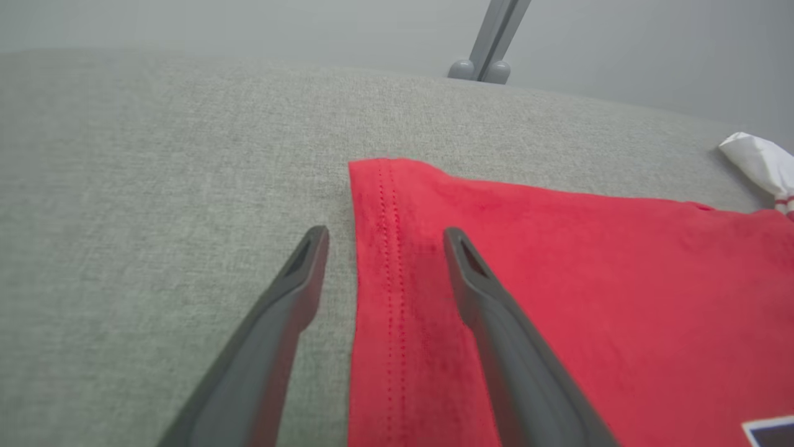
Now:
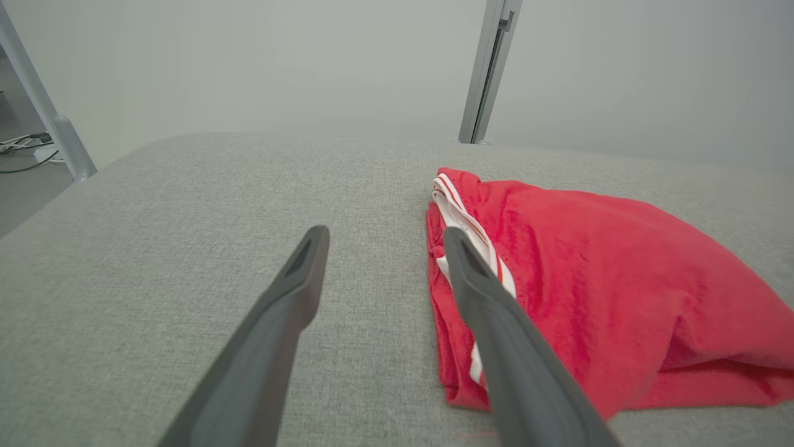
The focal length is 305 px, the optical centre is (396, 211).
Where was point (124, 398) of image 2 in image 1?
out of view
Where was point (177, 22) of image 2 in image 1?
out of view
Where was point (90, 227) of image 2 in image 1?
out of view
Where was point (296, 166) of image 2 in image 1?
[199, 160]
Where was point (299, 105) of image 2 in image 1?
out of view
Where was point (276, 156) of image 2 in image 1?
[161, 126]
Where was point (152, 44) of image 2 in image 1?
out of view
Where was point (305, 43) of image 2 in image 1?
out of view
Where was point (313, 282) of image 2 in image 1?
on the gripper
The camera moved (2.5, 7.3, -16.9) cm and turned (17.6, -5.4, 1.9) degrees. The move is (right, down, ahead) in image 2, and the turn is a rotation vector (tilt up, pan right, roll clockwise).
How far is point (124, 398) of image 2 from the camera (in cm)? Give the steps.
Match in image 1: out of view, so can't triangulate
Estimated depth ≈ 14.0 cm
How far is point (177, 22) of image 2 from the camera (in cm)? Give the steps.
Match in image 1: out of view, so can't triangulate
Estimated depth ≈ 58.8 cm
